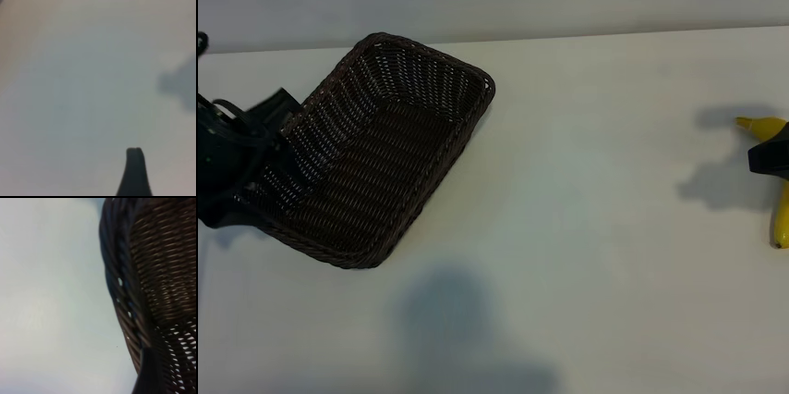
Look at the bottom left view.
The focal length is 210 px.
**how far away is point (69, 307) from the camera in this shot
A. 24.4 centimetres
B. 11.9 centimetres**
A

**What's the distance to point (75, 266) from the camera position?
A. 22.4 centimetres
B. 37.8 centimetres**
A

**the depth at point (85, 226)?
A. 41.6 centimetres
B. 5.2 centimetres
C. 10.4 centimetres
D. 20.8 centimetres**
D

